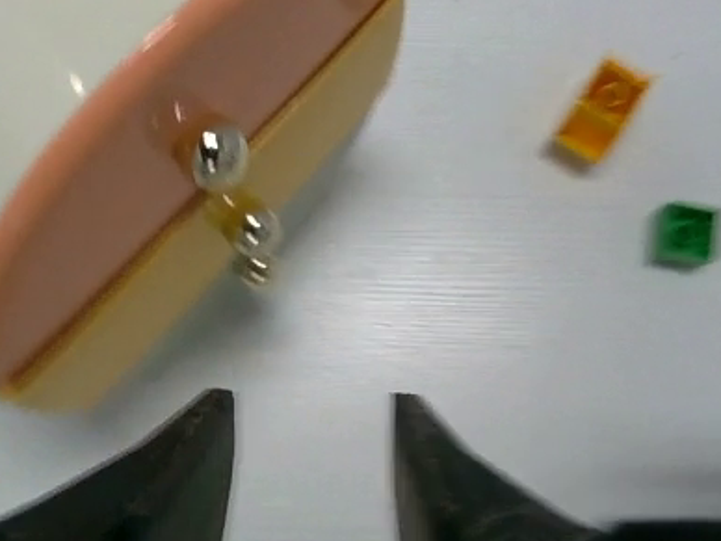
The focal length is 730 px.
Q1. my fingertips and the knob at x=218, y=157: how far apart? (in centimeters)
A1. 10.8

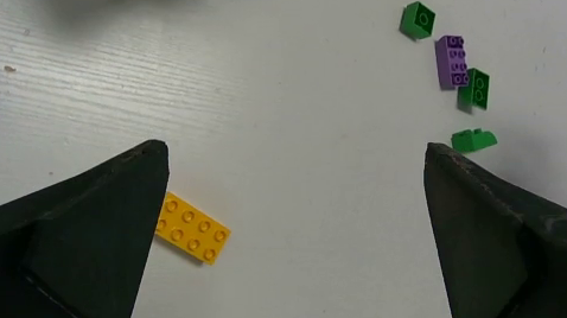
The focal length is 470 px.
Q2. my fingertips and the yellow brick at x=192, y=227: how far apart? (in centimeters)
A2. 25.1

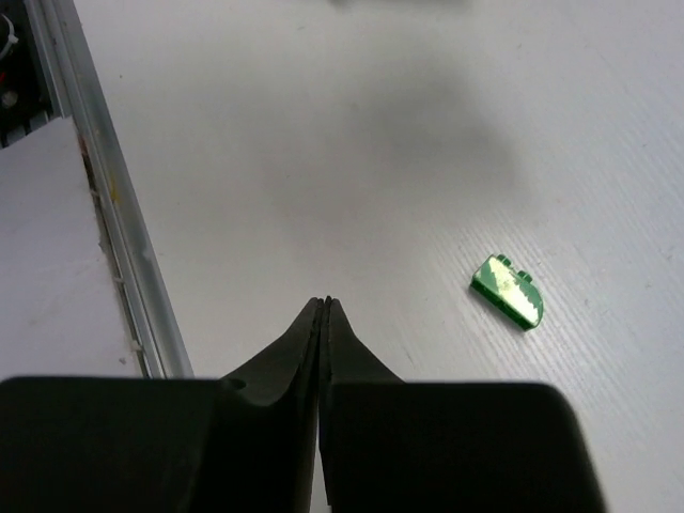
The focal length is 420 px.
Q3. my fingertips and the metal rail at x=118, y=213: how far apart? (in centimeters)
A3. 31.2

